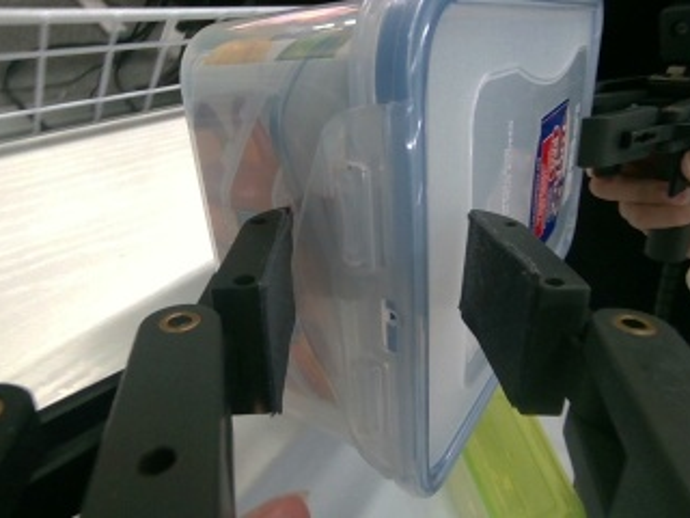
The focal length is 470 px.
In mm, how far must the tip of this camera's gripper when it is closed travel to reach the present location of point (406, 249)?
9

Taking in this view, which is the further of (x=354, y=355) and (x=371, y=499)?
(x=371, y=499)

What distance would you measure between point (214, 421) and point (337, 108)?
7.5cm

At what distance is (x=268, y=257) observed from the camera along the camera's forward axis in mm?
91

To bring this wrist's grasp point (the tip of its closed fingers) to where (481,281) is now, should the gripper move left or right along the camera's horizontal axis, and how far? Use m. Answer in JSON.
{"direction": "right", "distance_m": 0.025}

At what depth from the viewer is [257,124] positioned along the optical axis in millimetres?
133

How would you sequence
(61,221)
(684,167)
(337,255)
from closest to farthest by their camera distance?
(337,255), (684,167), (61,221)

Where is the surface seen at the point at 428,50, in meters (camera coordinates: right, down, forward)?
(0.017, -0.043, 0.097)

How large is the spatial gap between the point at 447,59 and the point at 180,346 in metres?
0.086

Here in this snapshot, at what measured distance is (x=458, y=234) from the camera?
14.1 cm

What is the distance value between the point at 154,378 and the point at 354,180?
0.063 metres

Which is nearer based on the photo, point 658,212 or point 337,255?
point 337,255

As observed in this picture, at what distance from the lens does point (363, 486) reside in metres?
0.382

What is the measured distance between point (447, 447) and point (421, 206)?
10.0 centimetres

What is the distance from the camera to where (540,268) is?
0.281 feet

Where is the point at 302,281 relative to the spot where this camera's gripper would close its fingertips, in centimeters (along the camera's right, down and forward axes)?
(-1.8, 1.1, 3.4)

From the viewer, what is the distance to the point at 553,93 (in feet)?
0.681

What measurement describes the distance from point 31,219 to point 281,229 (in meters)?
0.337

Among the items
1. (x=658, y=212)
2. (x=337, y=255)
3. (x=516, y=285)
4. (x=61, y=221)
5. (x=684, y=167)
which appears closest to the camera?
(x=516, y=285)

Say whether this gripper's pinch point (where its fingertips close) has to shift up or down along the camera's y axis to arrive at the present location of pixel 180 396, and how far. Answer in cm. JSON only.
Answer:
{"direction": "down", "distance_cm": 2.2}

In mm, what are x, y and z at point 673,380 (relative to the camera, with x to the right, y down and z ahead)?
(45, 16, 62)

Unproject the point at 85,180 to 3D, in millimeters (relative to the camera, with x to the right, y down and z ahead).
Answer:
(-220, -67, 396)

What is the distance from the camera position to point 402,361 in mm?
126

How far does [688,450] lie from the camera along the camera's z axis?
0.167ft

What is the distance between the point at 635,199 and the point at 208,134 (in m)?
0.269

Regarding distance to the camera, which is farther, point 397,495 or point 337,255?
point 397,495

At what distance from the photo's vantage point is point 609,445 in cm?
7.2
